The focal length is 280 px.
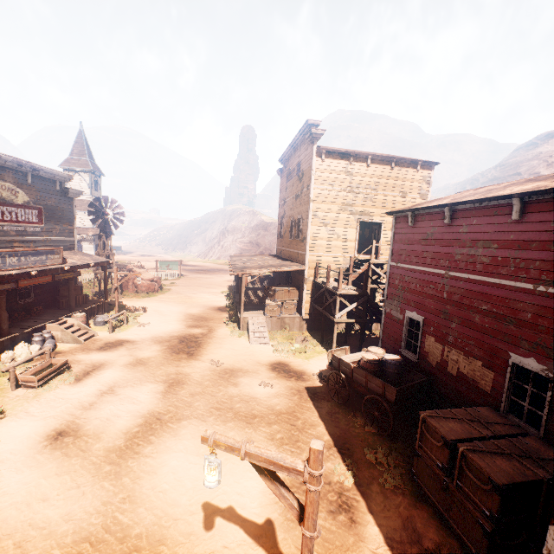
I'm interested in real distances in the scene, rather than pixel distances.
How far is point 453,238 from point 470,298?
1.91 metres

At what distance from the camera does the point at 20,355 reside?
1152 centimetres

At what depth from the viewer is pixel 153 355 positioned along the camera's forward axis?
13.1 meters

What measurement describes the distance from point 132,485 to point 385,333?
1005 cm

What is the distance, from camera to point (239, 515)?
19.0 feet

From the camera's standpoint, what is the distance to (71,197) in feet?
57.6

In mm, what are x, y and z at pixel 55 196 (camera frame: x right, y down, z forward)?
(-13025, -4715, 16312)

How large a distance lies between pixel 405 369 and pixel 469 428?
3268 mm

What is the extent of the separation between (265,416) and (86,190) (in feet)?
135

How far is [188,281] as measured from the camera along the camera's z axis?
3378 centimetres

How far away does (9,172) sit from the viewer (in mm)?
13398

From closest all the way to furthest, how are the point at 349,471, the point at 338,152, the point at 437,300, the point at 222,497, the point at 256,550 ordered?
the point at 256,550
the point at 222,497
the point at 349,471
the point at 437,300
the point at 338,152

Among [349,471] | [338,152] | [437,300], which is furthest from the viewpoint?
[338,152]

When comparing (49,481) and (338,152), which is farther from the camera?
(338,152)

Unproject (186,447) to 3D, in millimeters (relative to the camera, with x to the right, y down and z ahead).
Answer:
(-2480, 4663, 7594)

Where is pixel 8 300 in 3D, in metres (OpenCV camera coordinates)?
(-13.30, 1.18, 13.70)

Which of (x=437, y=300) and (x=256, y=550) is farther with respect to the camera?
(x=437, y=300)

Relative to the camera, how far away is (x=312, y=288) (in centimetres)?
1744

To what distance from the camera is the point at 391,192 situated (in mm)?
17469

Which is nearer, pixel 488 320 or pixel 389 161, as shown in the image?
pixel 488 320

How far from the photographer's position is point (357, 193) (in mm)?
17078

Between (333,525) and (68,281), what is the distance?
659 inches

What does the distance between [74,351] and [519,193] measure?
57.0 feet
